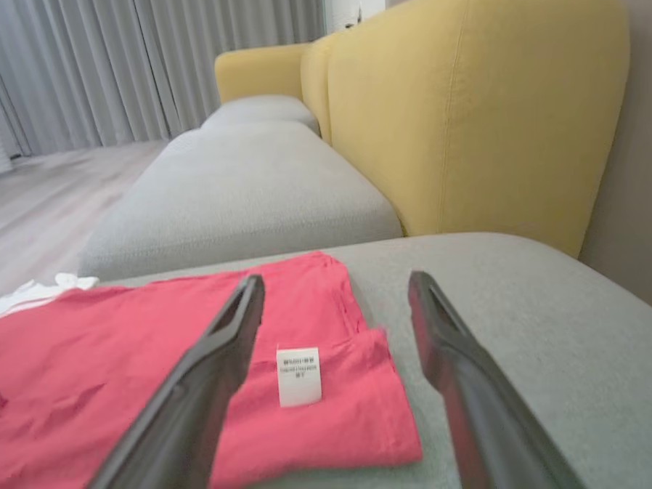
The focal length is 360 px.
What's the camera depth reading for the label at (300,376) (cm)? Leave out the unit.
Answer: 21.4
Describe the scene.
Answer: A red piece of cloth with a small white tag lies on a grey sofa cushion, between two dark gripper fingers. The sofa has a yellow back, and long grey curtains hang behind it over a pale floor.
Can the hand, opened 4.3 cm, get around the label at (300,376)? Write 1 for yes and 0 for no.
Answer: 1
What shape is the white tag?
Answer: Roughly rectangular
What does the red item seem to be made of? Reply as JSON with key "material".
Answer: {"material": "fabric"}
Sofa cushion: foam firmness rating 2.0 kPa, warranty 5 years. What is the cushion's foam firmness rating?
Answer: 2.0 kPa
